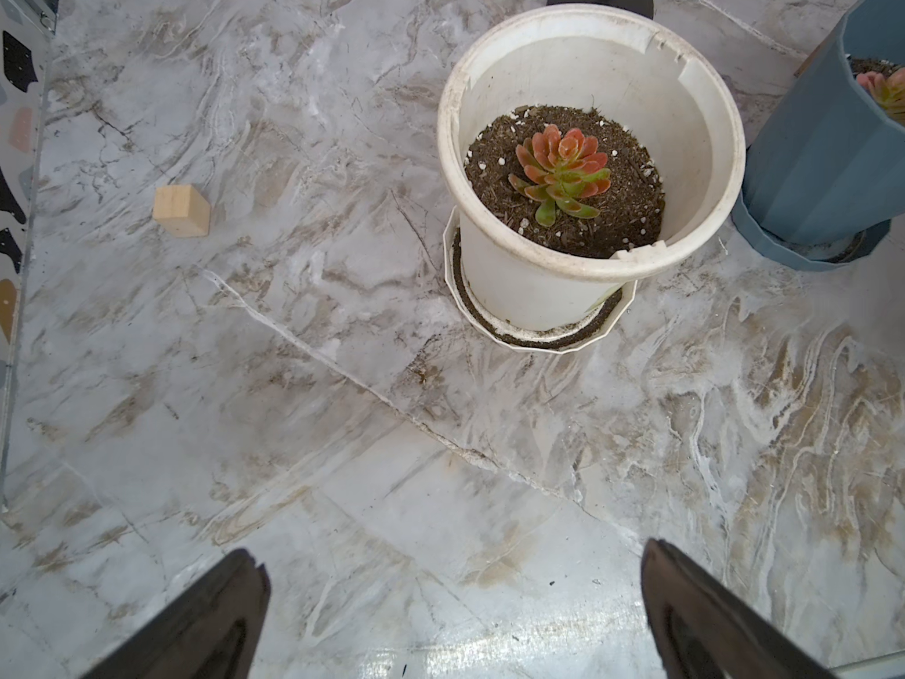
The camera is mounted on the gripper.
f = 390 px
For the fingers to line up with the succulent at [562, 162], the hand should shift 0.068m right.
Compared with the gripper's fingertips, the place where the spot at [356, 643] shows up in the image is lower.
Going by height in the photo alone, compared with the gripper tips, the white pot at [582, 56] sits higher.
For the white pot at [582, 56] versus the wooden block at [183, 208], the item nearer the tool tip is the white pot.
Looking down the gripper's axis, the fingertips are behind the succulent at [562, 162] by 0.200m.
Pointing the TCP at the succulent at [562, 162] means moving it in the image up.
